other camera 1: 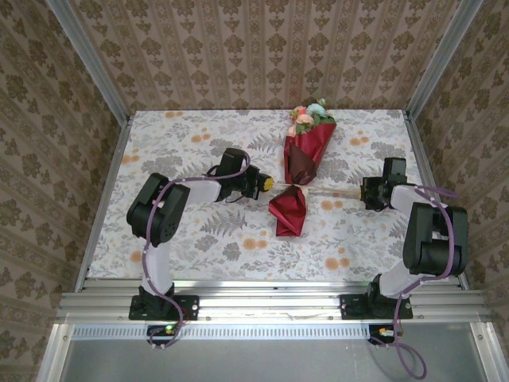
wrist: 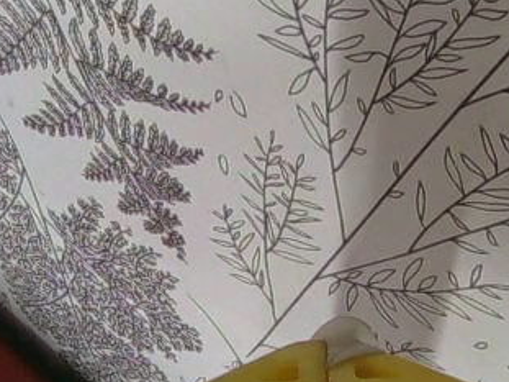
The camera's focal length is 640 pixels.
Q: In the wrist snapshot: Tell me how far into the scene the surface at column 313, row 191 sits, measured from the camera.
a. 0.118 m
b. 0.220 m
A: a.
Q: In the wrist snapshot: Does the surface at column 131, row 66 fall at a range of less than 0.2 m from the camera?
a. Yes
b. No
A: a.
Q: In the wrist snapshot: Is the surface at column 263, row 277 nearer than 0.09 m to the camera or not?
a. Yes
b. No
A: b.
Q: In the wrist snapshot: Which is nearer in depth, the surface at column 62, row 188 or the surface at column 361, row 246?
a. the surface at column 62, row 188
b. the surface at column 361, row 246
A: b.
